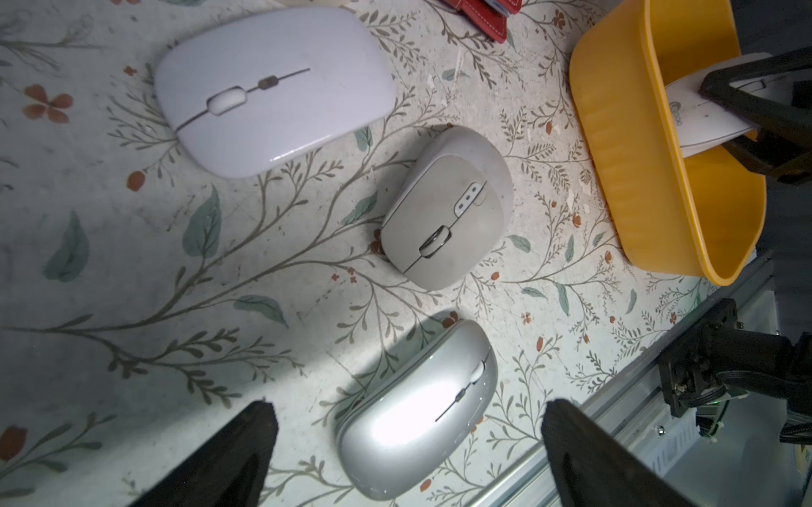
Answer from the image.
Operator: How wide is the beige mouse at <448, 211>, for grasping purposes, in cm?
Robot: roughly 6.0 centimeters
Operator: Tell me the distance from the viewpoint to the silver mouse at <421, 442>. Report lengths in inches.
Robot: Estimated at 6.1 inches.
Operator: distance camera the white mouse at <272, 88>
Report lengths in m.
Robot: Roughly 0.123 meters.
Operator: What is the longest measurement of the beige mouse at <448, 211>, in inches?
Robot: around 3.5 inches
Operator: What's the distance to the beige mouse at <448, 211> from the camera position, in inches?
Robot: Close to 6.0 inches.
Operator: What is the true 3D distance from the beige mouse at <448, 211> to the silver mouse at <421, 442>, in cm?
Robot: approx 11.8 centimeters
